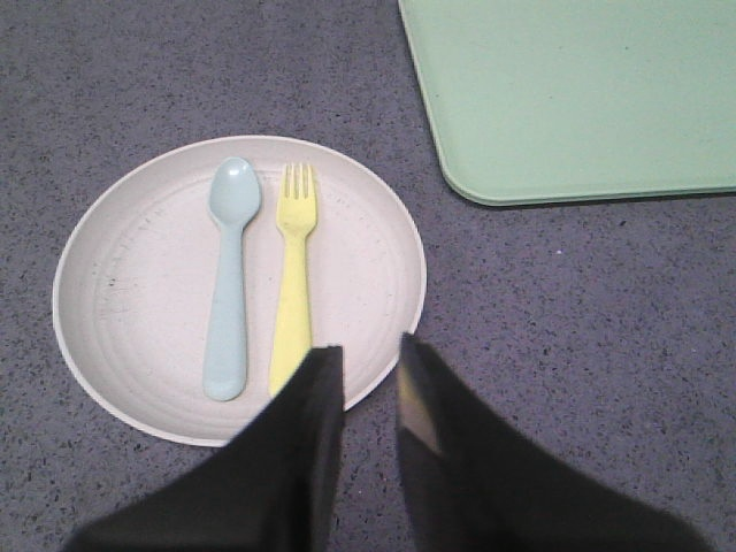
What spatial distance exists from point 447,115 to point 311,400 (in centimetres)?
36.4

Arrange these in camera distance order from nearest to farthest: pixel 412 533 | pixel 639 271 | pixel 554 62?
pixel 412 533
pixel 639 271
pixel 554 62

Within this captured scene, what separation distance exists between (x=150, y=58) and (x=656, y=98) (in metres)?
0.397

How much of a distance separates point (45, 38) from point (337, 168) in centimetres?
27.8

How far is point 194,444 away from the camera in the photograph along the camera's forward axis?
0.255 metres

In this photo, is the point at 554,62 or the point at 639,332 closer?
the point at 639,332

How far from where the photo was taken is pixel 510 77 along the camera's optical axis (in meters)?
0.452

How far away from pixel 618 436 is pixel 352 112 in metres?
0.278

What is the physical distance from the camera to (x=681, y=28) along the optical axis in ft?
1.640

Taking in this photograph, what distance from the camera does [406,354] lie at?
4.43 inches

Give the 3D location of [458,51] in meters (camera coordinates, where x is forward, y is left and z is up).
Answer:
(0.470, -0.074, 0.165)

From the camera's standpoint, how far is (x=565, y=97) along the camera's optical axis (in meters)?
0.439

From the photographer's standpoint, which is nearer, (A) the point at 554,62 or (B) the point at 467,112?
(B) the point at 467,112

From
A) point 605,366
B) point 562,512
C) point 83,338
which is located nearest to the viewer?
point 562,512

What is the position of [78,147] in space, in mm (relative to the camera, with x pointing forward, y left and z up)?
(389, 199, 70)

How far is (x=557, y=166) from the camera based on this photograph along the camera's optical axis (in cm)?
39.8

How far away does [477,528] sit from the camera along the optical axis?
6.8 cm

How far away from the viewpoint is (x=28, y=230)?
349mm

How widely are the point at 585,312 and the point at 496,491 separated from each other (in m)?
0.290

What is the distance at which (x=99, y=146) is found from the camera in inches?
15.37

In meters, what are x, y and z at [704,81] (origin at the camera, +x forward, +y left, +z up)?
(0.460, -0.271, 0.137)

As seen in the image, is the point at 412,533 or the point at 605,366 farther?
the point at 605,366

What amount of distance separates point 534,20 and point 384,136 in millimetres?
197
